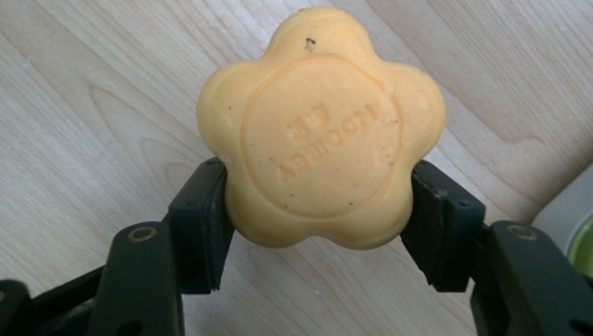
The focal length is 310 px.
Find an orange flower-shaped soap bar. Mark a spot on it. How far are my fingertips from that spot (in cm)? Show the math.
Where the fingertips would meet: pixel (320, 185), depth ≈ 11.2 cm
Orange flower-shaped soap bar: pixel (322, 116), depth ≈ 6.9 cm
Ahead = object depth - fingertip depth = 6.9 - 11.2 = -4.3 cm
Right of the fingertips ≈ -0.3 cm
Down from the fingertips ≈ -1.8 cm
Distance = √(ahead² + right² + down²) = √((-4.3)² + (-0.3)² + (-1.8)²) = 4.7 cm
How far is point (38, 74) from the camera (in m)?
0.127
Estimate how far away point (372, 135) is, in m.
0.070
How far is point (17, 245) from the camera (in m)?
0.133
